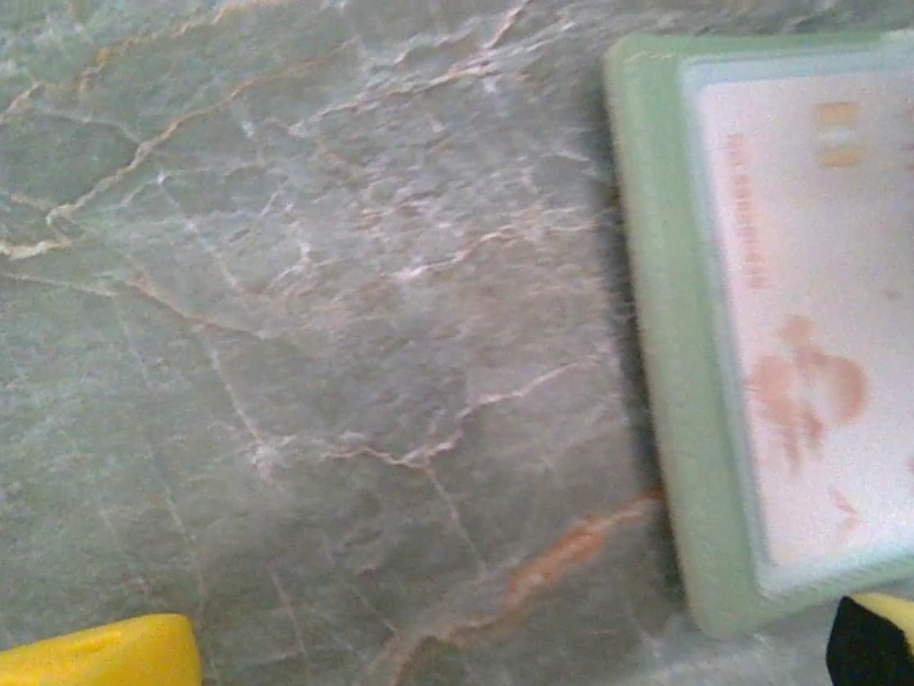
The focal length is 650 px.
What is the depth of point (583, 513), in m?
0.118
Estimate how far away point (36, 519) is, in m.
0.103
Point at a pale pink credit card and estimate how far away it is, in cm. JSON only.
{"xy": [877, 454], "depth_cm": 11.8}
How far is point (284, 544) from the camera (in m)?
0.110
